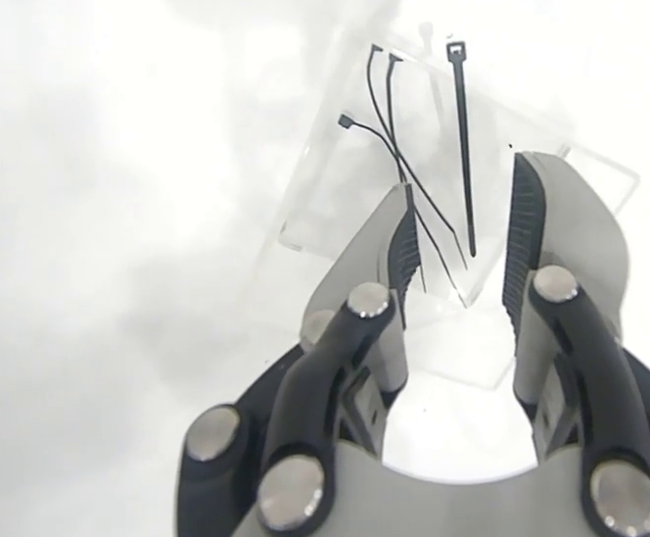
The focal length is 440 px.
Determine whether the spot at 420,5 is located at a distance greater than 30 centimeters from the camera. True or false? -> False.
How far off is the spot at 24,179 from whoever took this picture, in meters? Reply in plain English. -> From the viewpoint of this photo, the spot at 24,179 is 0.181 meters away.
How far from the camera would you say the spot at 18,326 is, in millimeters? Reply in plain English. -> The distance between the lens and the spot at 18,326 is 216 millimeters.
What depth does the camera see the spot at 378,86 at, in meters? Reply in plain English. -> The spot at 378,86 sits 0.147 meters from the camera.
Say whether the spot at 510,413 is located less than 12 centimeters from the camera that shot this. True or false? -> False.
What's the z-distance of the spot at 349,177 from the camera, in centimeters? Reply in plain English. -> The spot at 349,177 lies at roughly 16.7 centimeters from the camera.
